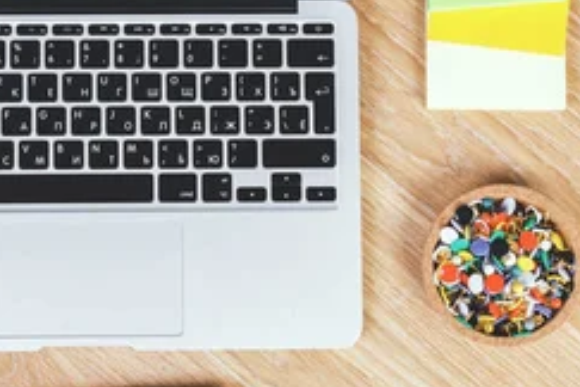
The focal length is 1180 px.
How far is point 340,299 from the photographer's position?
0.87 metres

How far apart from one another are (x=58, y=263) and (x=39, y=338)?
58 mm

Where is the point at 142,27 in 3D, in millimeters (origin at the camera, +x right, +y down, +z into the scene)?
(-110, -123, 867)

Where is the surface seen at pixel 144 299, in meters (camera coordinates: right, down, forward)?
(-0.11, 0.08, 0.87)

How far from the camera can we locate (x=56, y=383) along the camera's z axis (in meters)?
0.89

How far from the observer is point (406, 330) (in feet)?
2.95

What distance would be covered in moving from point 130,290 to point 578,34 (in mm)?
394

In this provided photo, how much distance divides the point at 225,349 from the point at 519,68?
307 mm

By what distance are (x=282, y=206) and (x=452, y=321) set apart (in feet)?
0.50

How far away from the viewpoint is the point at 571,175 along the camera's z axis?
36.1 inches

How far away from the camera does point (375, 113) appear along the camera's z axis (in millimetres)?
907

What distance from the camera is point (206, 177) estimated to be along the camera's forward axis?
0.86m

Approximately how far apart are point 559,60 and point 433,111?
101 mm

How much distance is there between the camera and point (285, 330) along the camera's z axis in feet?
2.86

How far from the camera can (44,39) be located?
0.86 meters

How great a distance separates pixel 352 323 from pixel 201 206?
0.46ft

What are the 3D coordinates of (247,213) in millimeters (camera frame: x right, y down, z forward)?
(-32, 15, 866)

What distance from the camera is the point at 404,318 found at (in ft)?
2.95
